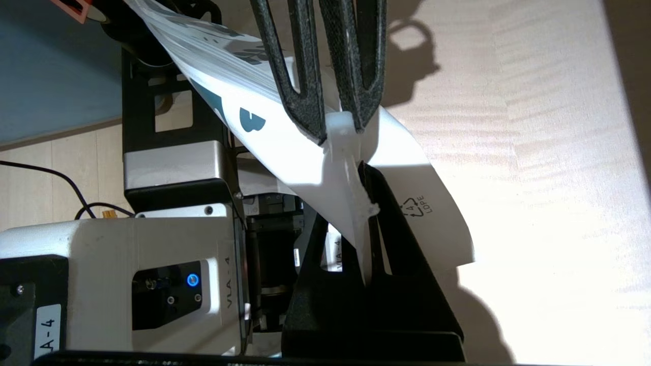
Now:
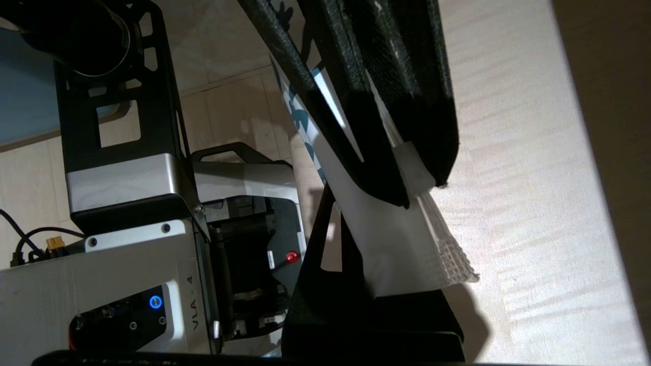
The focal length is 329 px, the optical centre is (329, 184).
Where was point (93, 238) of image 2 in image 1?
[142, 214]
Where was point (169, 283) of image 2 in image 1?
[209, 260]
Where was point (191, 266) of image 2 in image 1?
[229, 248]
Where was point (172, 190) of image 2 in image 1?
[217, 175]
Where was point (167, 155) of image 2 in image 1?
[215, 142]
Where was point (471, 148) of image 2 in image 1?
[516, 144]
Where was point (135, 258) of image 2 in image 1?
[185, 231]
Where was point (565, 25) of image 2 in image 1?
[618, 31]
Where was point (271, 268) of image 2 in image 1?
[296, 266]
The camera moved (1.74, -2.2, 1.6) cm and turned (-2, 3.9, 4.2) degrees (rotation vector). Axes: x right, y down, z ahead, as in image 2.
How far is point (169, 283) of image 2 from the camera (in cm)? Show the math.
In image 1: (209, 260)
Lens distortion: small
Without the rotation = (209, 260) rotated by (2, -3.9, -4.2) degrees = (190, 259)
Parallax in y = 259 - 283 = -24 px
Pixels from centre = 259 - 184 = 75 px
Depth = (focal length * move down - pixels from centre * move ahead) / parallax = (329 * (-2.2) - 75 * 1.6) / (-24) = (-723.8 - 120) / (-24) = -843.8 / (-24) = 35.2 cm
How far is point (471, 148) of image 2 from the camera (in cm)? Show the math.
In image 1: (516, 144)
Lens distortion: small
Without the rotation = (516, 144) rotated by (2, -3.9, -4.2) degrees = (485, 121)
Parallax in y = 121 - 148 = -27 px
Pixels from centre = 121 - 184 = -63 px
Depth = (focal length * move down - pixels from centre * move ahead) / parallax = (329 * (-2.2) - (-63) * 1.6) / (-27) = (-723.8 - (-100.8)) / (-27) = -623 / (-27) = 23.1 cm
